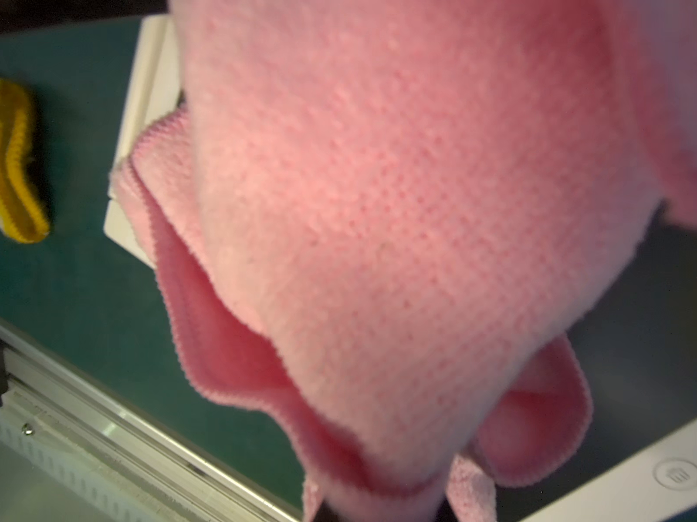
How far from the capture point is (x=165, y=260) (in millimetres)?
77

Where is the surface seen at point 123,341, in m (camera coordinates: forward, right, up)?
(0.186, -0.133, -0.045)

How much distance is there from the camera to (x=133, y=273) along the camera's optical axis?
16.1cm

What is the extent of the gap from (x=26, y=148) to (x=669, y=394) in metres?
0.276

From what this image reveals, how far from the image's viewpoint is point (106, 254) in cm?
16.3

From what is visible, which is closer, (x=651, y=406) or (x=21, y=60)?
(x=651, y=406)

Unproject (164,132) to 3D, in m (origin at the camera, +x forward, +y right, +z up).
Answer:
(0.073, -0.044, 0.029)

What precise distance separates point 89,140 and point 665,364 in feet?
0.778

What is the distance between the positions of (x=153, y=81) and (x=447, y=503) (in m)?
0.161

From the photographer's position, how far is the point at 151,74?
115 millimetres

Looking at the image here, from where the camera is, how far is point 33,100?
0.467 ft

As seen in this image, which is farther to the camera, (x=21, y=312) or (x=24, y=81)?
(x=21, y=312)

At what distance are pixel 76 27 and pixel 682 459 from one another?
271 mm

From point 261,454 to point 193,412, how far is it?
0.049 m

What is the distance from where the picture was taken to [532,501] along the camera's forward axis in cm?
12.0

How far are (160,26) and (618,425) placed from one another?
0.210 metres

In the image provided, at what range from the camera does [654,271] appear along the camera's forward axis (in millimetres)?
80

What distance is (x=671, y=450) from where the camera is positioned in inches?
3.73

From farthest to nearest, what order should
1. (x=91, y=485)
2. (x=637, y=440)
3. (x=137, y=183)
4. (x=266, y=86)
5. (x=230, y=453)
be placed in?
(x=91, y=485) > (x=230, y=453) > (x=637, y=440) > (x=137, y=183) > (x=266, y=86)

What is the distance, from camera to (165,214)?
3.00 inches

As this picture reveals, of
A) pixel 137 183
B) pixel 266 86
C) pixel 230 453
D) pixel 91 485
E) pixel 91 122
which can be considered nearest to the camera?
pixel 266 86

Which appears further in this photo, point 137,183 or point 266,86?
point 137,183

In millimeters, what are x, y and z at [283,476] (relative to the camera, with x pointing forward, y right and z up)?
(186, -39, -124)
